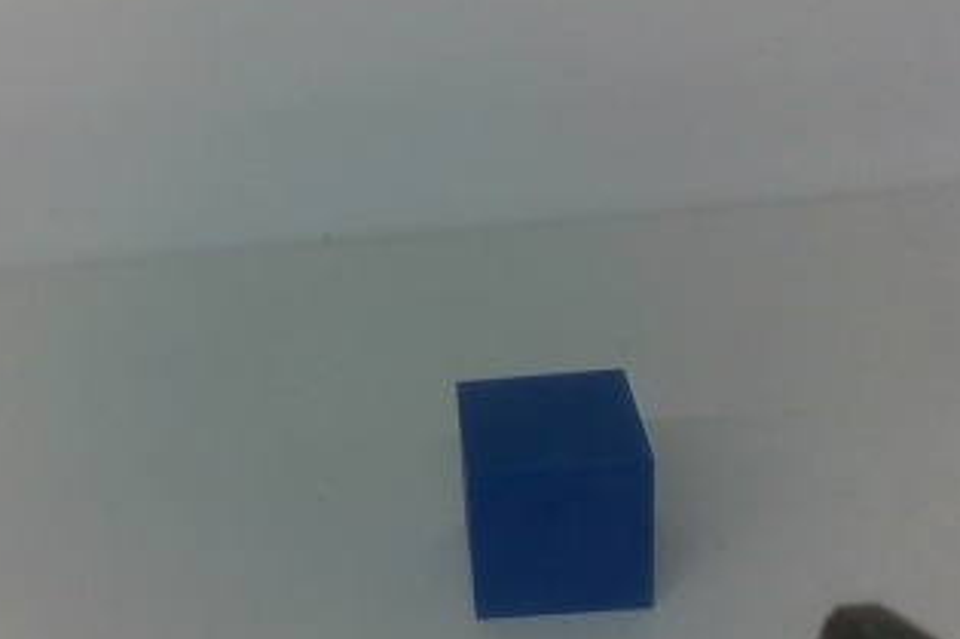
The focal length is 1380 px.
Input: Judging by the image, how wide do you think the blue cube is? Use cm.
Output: It measures about 5.0 cm.
